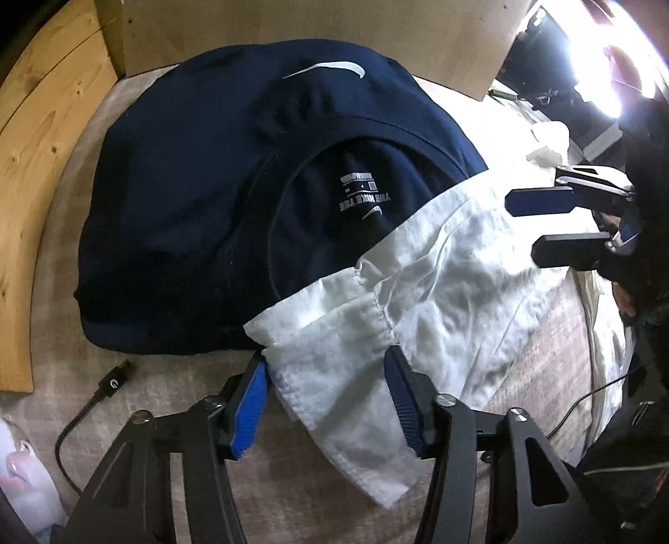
The distance between the lens and the white garment at x=418, y=285 is 14.1 cm.
The image puts the beige bed cover at x=293, y=481 at a depth of 14.0 cm.
Measured from the camera, the spot at pixel x=486, y=299 is 15.4 cm away.
In this image, the depth of the spot at pixel x=383, y=422 is roughly 11.4 cm.
Of the spot at pixel x=494, y=416 and the spot at pixel x=272, y=455, the one in front from the camera's view is the spot at pixel x=494, y=416.
In camera coordinates, the spot at pixel x=358, y=478 has a depth of 10.9 cm.
The camera is separated from the spot at pixel x=265, y=367 by 10.8 cm.
